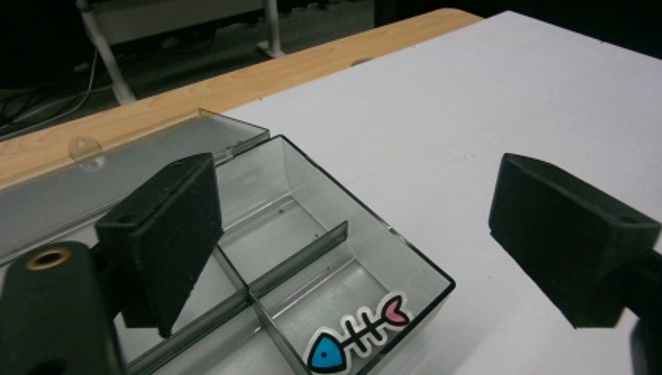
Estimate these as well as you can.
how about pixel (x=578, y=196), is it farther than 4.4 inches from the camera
nope
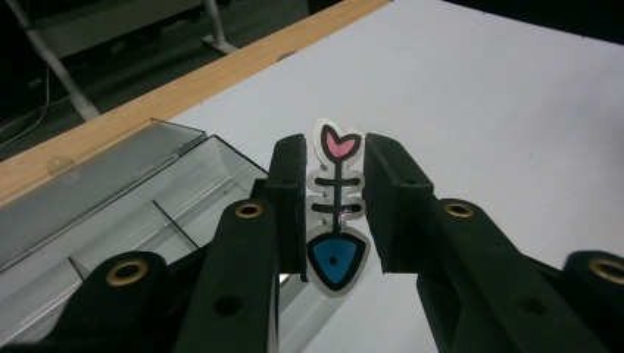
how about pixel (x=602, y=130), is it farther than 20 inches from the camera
nope
